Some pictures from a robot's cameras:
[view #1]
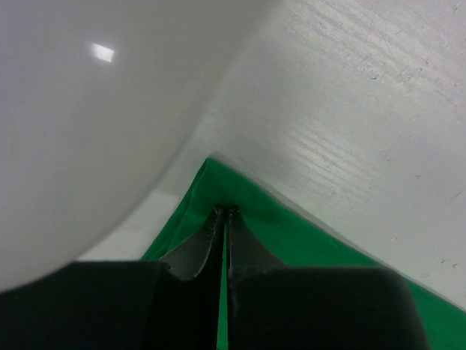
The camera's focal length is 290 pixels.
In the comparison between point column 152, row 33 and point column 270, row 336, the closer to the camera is point column 270, row 336.
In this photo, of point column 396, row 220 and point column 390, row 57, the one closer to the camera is point column 390, row 57.
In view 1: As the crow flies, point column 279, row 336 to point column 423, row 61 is 4.6 inches.
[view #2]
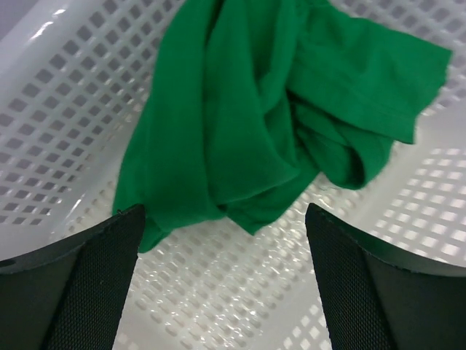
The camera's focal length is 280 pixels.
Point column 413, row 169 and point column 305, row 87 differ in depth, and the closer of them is point column 305, row 87.
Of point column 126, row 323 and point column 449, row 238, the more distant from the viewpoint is point column 126, row 323.
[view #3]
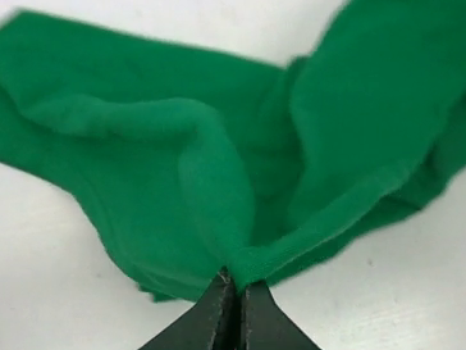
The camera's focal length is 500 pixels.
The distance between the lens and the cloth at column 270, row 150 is 17.2 inches.
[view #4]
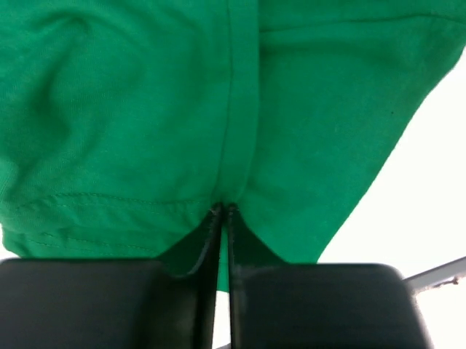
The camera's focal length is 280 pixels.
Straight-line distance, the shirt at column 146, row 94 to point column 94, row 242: 3.5 inches.
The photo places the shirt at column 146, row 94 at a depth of 4.6 inches.
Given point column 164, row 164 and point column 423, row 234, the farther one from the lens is point column 423, row 234.
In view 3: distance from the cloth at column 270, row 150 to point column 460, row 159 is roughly 6.5 inches
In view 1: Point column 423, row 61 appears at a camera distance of 4.3 inches.
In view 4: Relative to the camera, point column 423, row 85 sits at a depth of 4.9 inches.
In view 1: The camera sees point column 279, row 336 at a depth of 1.4 inches.
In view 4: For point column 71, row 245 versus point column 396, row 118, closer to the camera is point column 396, row 118.
